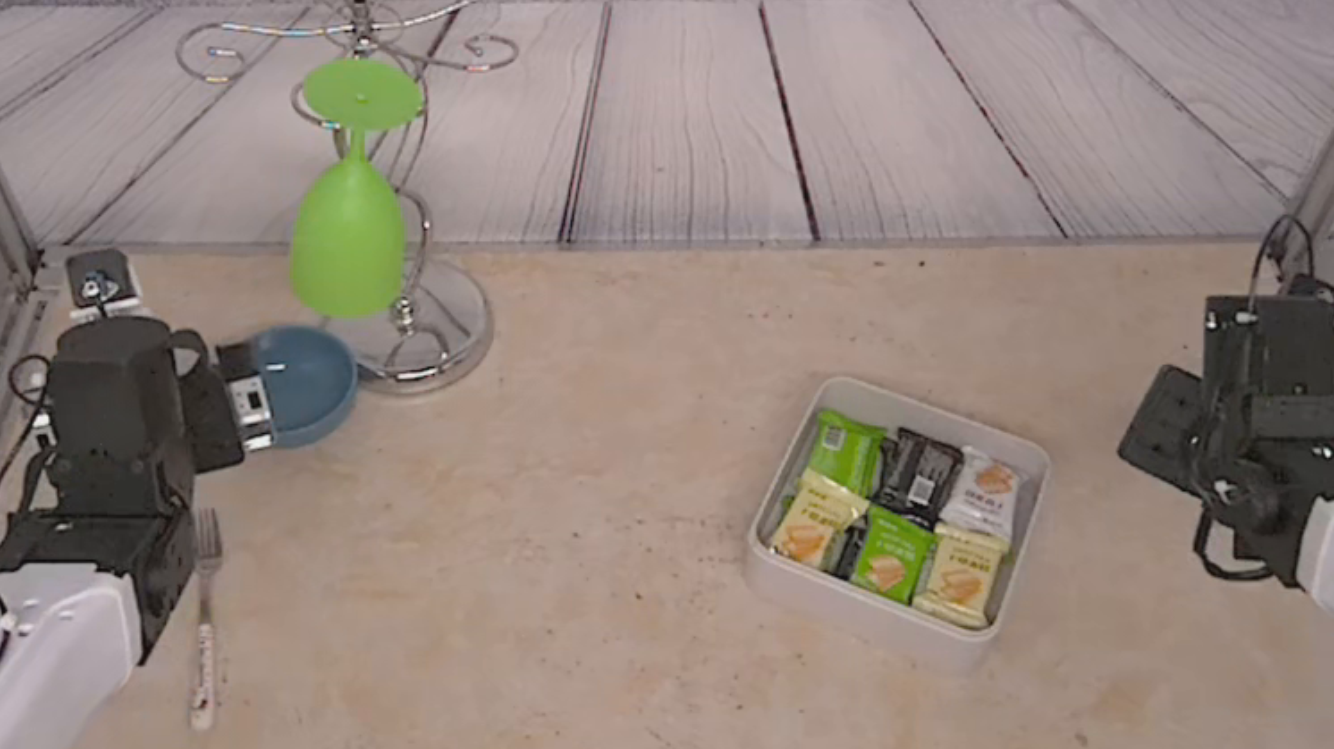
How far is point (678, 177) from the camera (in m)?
1.215
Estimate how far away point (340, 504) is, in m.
1.071
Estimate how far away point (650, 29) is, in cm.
110.1
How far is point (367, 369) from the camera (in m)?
1.125
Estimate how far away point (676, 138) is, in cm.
118.8
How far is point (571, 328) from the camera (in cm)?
118.6
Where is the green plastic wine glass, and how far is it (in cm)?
(346, 249), 91.6 cm
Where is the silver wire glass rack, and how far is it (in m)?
(428, 340), 1.195 m
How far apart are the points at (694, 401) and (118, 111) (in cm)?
55.3
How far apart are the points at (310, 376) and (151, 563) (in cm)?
46.8
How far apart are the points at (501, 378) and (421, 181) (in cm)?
20.5
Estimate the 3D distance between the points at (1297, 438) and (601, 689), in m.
0.484
